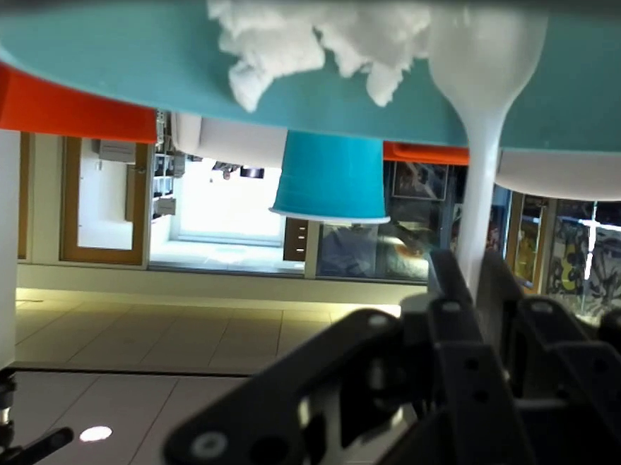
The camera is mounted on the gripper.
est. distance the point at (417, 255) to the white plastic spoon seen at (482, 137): 21.0 ft
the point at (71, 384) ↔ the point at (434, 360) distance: 15.6 ft
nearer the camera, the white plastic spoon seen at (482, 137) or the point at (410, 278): the white plastic spoon seen at (482, 137)
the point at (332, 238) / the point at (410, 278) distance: 3.6 ft
